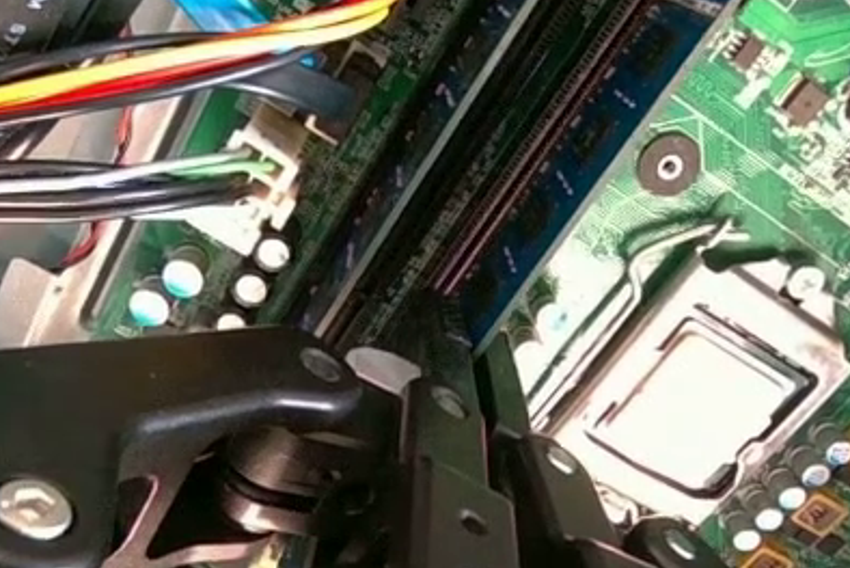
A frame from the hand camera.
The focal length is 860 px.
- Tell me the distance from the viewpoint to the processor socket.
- 180 mm
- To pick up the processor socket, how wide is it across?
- 55 mm
